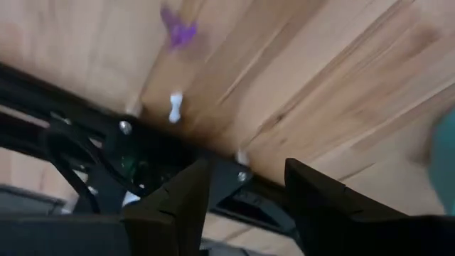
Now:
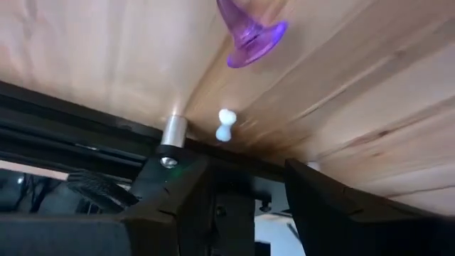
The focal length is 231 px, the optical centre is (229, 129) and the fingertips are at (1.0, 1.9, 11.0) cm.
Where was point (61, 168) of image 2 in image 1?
[36, 152]
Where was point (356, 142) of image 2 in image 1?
[264, 128]
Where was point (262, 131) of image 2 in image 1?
[197, 117]
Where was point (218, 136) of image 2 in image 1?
[171, 117]
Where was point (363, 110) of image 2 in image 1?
[260, 95]
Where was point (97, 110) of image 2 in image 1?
[75, 92]
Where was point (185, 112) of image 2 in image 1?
[142, 96]
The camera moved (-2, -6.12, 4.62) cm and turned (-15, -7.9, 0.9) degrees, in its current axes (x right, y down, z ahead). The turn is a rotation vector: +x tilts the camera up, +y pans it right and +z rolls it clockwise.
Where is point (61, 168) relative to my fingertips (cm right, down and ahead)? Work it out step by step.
In image 1: (36, 152)
Lens distortion: small
Corrected for the turn = (36, 152) rotated by (15, 7.9, -0.9) degrees = (84, 94)
Shift in y = 94 - 168 = -74 px
Pixels from centre = 94 - 129 = -35 px
Depth = (focal length × move down - pixels from centre × move ahead) / shift = (231 × (-6.12) - (-35) × 4.62) / (-74) = (-1413.72 - (-161.7)) / (-74) = -1252.02 / (-74) = 16.9 cm
Right of the camera = (x - centre x) × depth / focal length = (61 - 229) × 16.9 / 231 = -12.3 cm
Down from the camera = (y - centre y) × depth / focal length = (168 - 129) × 16.9 / 231 = 2.9 cm
From the fingertips = (right, down, depth) - fingertips = (-12.3, 2.9, 16.9) - (1.0, 1.9, 11.0) = (-13.3, 1.0, 5.9) cm
Would the fingertips close on that exact spot? no
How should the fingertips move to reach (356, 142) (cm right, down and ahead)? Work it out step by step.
In image 1: (264, 128)
Lens distortion: small
Corrected for the turn = (264, 128) rotated by (15, 7.9, -0.9) degrees = (299, 64)
Shift in y = 64 - 142 = -78 px
Pixels from centre = 64 - 129 = -65 px
Depth = (focal length × move down - pixels from centre × move ahead) / shift = (231 × (-6.12) - (-65) × 4.62) / (-78) = (-1413.72 - (-300.3)) / (-78) = -1113.42 / (-78) = 14.3 cm
Right of the camera = (x - centre x) × depth / focal length = (356 - 229) × 14.3 / 231 = 7.9 cm
Down from the camera = (y - centre y) × depth / focal length = (142 - 129) × 14.3 / 231 = 0.8 cm
From the fingertips = (right, down, depth) - fingertips = (7.9, 0.8, 14.3) - (1.0, 1.9, 11.0) = (6.9, -1.1, 3.3) cm
Would the fingertips close on that exact spot? no
